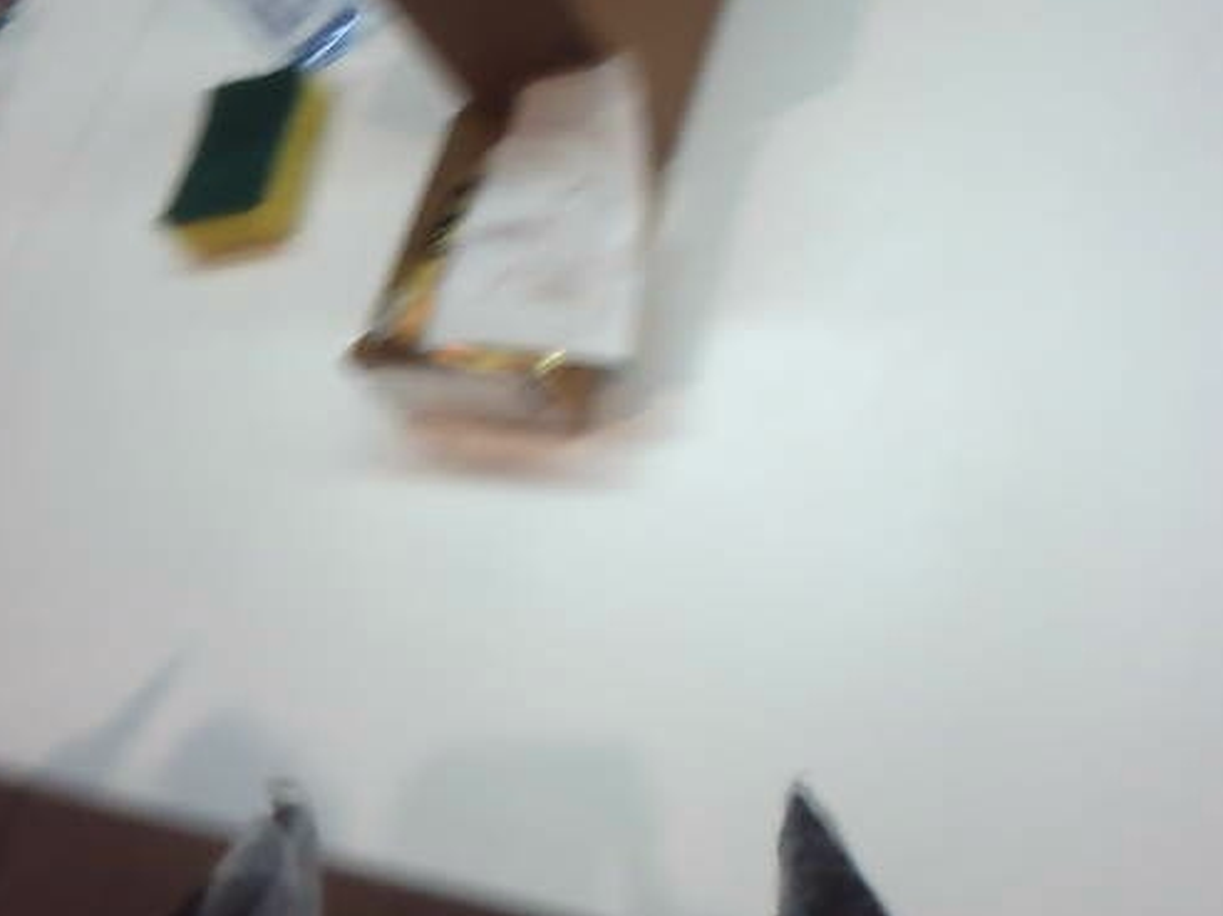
<question>Tapping the sponge on its left edge sends it which way, toward the centre or away from the centre of the image?</question>
<answer>toward the centre</answer>
<question>To spot the sponge near the end of an edge-to-edge sweep of the photo, should the sweep begin at the right or left edge?</question>
<answer>right</answer>
